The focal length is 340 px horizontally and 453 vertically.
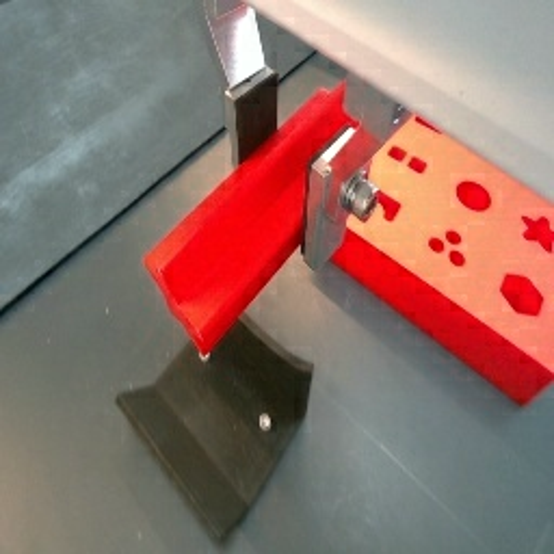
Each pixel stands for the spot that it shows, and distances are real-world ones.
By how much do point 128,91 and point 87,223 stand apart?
0.137 m

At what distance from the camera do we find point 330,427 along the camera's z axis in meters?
0.297

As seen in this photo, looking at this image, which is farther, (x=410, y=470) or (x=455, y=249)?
(x=455, y=249)

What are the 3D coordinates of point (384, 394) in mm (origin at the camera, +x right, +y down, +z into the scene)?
(104, 81, 309)

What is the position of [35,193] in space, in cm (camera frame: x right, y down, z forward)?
(-25.8, -6.9, 36.7)

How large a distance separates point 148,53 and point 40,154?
0.166 metres

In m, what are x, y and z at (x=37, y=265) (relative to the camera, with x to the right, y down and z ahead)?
(-0.254, -0.010, 0.365)

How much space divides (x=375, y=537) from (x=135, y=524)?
187mm

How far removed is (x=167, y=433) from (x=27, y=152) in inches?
11.19

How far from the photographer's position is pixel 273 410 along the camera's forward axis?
0.296 metres

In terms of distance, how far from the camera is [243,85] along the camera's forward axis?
13.6cm

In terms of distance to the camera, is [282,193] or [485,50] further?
[282,193]

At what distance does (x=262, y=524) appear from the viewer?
26.3 centimetres

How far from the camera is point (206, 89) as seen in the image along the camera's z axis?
476 mm

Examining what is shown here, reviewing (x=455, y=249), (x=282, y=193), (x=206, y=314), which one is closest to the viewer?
(x=206, y=314)

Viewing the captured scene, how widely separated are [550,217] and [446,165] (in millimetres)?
106

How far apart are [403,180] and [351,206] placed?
0.918 ft

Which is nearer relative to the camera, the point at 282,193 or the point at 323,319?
the point at 282,193

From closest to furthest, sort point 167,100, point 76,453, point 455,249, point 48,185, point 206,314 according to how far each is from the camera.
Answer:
point 206,314, point 76,453, point 455,249, point 48,185, point 167,100

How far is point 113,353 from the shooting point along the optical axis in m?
0.331

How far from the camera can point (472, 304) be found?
293 millimetres

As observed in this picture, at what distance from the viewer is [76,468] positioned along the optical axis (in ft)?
0.929

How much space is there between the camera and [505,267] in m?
0.312
